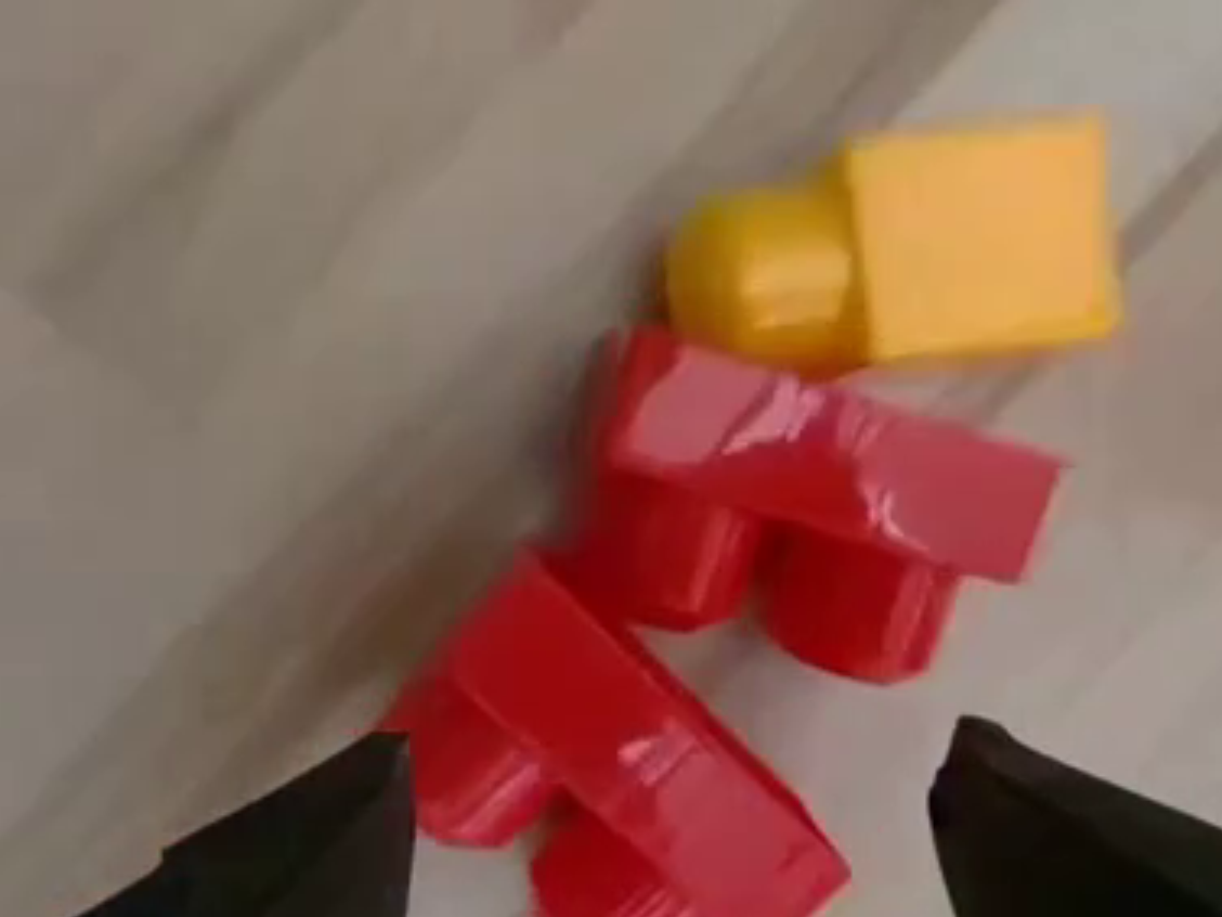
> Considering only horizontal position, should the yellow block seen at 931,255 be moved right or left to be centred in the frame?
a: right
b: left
b
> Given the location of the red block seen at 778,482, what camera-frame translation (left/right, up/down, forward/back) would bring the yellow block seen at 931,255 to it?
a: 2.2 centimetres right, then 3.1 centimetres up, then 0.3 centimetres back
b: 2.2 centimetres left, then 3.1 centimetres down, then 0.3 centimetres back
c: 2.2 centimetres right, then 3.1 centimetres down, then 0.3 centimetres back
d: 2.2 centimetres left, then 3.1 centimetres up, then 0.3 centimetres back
b
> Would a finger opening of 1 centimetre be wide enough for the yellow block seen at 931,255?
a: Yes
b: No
b
